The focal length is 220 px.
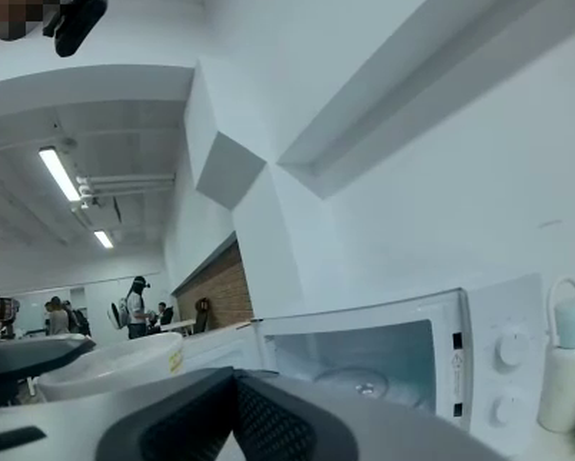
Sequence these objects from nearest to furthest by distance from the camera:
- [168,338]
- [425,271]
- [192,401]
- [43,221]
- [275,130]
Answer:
[192,401]
[168,338]
[425,271]
[275,130]
[43,221]

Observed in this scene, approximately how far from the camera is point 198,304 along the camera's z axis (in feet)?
7.293

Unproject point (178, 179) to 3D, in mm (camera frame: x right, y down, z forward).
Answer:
(-1249, -632, 2308)

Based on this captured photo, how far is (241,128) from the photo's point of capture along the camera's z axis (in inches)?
28.04

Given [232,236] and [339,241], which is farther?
[232,236]

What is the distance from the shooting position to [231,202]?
95.1 cm

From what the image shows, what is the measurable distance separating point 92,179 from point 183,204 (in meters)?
1.239

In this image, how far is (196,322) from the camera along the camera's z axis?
7.095 ft

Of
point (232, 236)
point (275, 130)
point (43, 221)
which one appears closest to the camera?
point (275, 130)

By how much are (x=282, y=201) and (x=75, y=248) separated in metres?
4.921

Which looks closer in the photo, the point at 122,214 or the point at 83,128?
the point at 83,128

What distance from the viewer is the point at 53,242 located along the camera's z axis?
2.868m

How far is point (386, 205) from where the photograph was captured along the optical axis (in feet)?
1.945

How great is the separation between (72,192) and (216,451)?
126.98 inches

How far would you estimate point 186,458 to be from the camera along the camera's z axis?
0.161 feet

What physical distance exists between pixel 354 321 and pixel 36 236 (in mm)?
5480

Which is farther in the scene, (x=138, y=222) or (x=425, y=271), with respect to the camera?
(x=138, y=222)

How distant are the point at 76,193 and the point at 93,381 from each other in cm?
318.2

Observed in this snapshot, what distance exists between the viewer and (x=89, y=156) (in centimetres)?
186.3

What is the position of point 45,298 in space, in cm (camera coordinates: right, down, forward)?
(-480.1, 123.2, 248.1)

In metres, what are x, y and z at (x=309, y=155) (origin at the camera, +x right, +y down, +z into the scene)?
(0.079, -0.253, 0.740)

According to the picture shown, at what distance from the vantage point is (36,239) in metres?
2.556

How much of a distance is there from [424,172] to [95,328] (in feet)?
16.739
